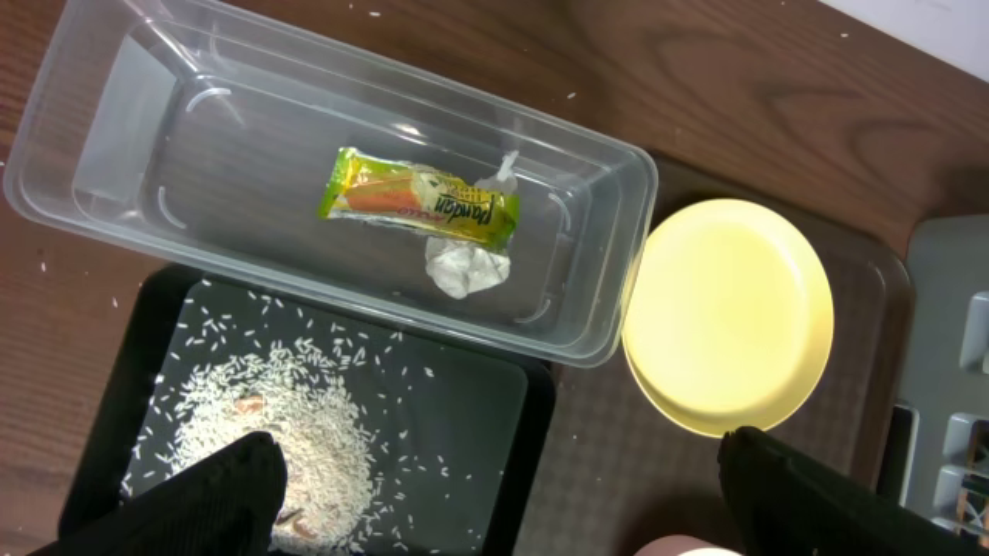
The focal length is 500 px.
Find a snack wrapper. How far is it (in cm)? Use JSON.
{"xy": [382, 192], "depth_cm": 34.0}
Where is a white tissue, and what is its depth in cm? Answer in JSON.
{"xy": [465, 269], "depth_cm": 34.3}
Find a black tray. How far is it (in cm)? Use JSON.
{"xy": [479, 431], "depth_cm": 37.5}
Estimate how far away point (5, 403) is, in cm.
32.3
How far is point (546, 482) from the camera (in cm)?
38.1
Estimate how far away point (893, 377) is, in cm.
43.0
